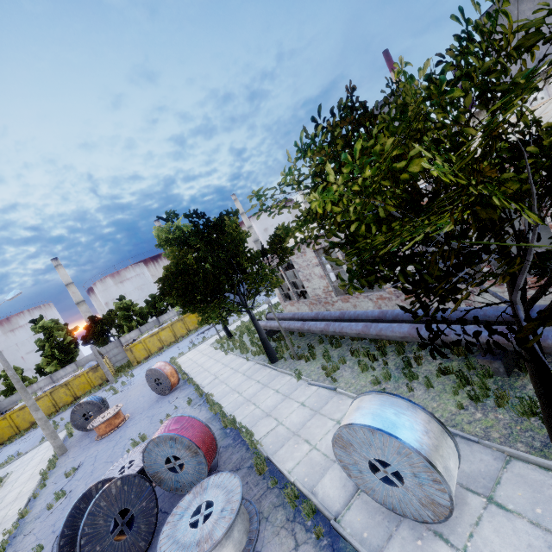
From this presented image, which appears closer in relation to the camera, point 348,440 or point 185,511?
point 348,440

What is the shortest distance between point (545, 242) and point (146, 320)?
45216mm

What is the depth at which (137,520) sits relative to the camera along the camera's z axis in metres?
7.27

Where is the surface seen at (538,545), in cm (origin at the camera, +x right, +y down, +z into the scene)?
(379, 389, 398)

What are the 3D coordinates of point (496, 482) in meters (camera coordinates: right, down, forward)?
(3.95, 3.70, 4.94)

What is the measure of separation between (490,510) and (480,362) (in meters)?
3.57

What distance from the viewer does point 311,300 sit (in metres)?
18.7

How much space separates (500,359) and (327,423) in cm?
495

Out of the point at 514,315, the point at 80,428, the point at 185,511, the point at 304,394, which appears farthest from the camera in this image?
the point at 80,428

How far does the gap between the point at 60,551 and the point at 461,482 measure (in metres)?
8.95

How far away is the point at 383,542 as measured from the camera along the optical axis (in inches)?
193

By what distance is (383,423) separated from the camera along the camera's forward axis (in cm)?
475

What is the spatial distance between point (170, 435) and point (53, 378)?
129 feet

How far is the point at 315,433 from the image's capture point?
8.28 metres

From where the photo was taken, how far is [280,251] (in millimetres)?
14352

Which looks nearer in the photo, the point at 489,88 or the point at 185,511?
the point at 489,88

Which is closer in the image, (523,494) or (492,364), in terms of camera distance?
(523,494)

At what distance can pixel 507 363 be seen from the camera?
22.6ft

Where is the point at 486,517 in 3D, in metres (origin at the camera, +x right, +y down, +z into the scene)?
(3.47, 3.98, 4.54)

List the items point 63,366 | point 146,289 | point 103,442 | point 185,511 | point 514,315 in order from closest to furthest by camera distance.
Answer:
1. point 514,315
2. point 185,511
3. point 103,442
4. point 63,366
5. point 146,289

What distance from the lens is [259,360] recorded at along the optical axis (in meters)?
16.1

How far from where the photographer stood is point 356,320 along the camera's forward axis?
12.1m

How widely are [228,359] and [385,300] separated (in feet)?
36.6
